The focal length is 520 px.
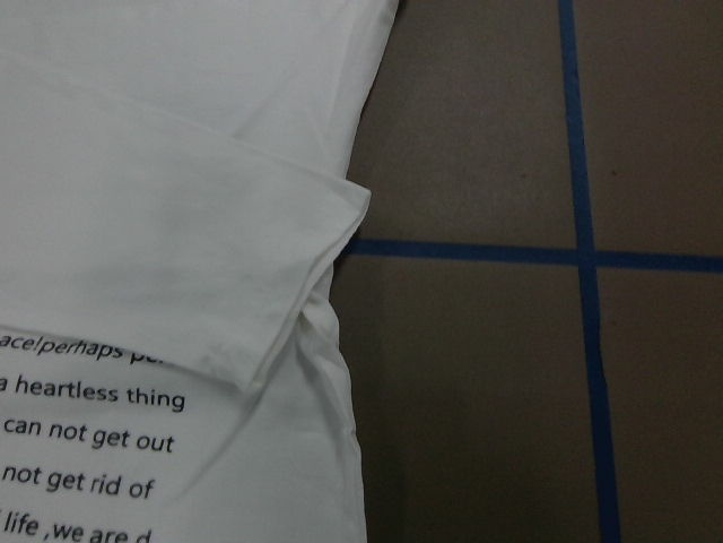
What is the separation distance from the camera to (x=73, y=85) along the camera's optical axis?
332 millimetres

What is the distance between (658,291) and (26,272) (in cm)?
34.9

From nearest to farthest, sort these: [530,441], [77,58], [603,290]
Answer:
[530,441] < [603,290] < [77,58]

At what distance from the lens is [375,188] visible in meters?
0.310

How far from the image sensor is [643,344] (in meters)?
0.280

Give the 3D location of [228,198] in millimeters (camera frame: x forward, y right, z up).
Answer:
(304, -78, 41)

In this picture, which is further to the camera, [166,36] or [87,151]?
[166,36]

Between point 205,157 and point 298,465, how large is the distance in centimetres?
18.5

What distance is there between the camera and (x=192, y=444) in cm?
25.9

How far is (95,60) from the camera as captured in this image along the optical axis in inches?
13.33

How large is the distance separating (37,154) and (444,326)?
0.263 meters

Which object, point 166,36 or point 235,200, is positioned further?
point 166,36

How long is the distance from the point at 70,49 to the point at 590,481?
0.402 meters

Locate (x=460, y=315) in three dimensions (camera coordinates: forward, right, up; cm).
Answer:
(28.4, 5.3, -2.5)

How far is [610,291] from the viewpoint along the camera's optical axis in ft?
0.951

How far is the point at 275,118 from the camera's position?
0.322 meters

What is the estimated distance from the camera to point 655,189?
1.022ft

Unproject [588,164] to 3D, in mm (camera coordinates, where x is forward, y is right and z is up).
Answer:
(317, 136, 64)

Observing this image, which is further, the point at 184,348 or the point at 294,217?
the point at 294,217

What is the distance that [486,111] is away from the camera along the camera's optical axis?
329 millimetres

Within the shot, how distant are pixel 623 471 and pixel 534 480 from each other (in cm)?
4.4

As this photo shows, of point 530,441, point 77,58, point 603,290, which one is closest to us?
point 530,441

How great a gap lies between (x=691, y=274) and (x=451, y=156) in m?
0.152
